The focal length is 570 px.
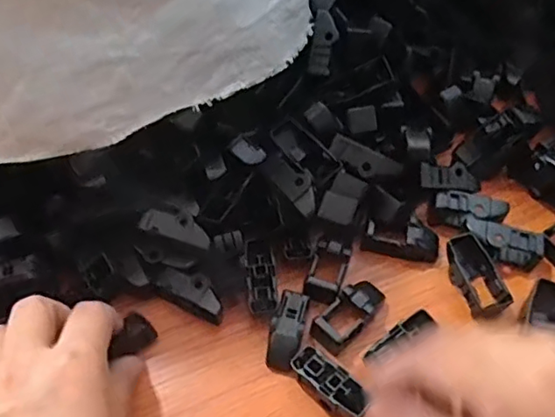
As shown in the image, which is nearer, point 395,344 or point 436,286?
point 395,344

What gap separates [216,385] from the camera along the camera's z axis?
316 millimetres

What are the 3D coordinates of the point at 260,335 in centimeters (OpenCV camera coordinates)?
(-1.0, 7.4, 33.4)

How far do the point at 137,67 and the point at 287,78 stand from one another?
5.38 inches

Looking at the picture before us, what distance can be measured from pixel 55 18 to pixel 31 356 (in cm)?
15.3

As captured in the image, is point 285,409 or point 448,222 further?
point 448,222

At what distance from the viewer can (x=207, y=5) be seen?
28.9 cm

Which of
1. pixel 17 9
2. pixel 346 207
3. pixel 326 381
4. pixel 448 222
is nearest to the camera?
pixel 17 9

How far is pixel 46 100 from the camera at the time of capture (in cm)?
28.3

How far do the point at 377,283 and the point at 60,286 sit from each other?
190 mm

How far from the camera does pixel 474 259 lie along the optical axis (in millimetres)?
362

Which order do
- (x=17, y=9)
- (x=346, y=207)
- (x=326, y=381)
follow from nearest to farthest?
(x=17, y=9), (x=326, y=381), (x=346, y=207)

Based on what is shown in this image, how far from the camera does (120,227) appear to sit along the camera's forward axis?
0.344m

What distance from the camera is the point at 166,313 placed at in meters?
0.338

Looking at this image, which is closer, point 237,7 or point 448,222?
point 237,7

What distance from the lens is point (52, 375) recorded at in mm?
240

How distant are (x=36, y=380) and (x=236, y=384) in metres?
0.113

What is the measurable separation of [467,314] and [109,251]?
21.8cm

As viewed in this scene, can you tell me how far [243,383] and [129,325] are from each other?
0.071 m

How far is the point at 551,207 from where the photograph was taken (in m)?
0.396

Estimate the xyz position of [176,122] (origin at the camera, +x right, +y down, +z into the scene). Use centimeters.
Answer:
(-5.7, -4.8, 31.9)

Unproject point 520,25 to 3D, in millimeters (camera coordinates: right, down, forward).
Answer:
(199, -149, 467)

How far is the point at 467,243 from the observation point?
36.3 cm
